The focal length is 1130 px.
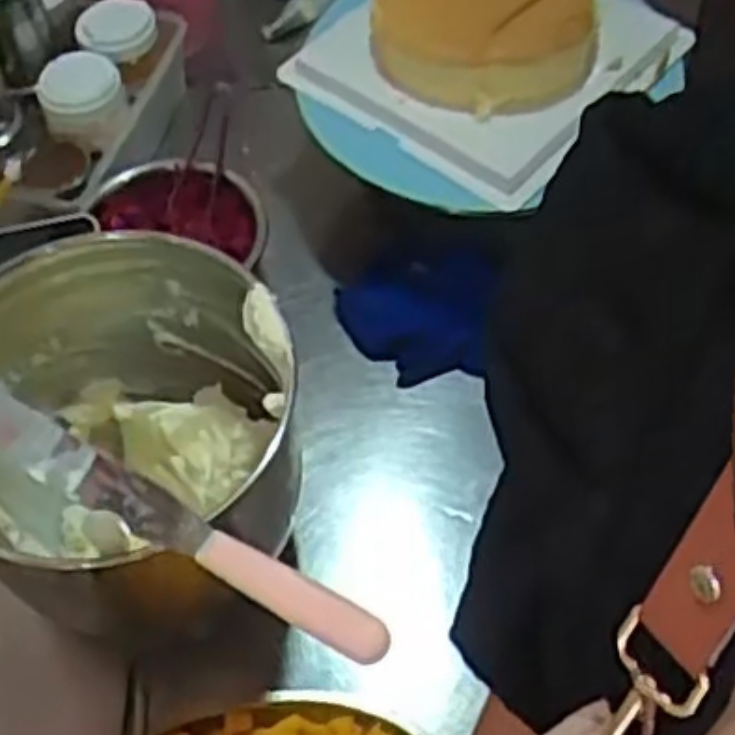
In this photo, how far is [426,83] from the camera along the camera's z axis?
2.769 feet

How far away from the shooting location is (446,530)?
841mm

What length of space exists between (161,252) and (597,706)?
511 mm

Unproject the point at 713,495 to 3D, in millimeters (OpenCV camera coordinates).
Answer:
(76, 28, 255)

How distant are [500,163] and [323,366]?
0.21m

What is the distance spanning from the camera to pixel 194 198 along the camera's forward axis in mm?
942

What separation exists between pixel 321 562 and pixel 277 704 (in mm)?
118

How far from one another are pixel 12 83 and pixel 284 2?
328 millimetres

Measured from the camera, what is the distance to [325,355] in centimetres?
92.7

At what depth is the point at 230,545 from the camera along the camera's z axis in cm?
58.8

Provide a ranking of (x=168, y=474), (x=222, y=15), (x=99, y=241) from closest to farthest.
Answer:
(x=99, y=241) < (x=168, y=474) < (x=222, y=15)

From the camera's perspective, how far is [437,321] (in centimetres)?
90.7

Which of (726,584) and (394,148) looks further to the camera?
(394,148)

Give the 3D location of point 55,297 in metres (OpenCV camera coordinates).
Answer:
(-0.209, -0.047, 0.749)

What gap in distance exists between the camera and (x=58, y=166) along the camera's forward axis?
0.95m

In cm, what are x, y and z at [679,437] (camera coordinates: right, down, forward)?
(7.0, 1.6, 26.0)

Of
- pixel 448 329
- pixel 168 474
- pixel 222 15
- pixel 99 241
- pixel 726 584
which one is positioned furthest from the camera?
pixel 222 15

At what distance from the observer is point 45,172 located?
939 mm

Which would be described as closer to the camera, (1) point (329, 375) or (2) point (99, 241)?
(2) point (99, 241)

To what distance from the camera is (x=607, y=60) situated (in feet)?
2.96

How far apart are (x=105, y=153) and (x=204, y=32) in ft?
1.31

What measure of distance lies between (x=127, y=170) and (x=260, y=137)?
0.17 meters

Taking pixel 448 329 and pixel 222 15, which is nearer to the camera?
pixel 448 329
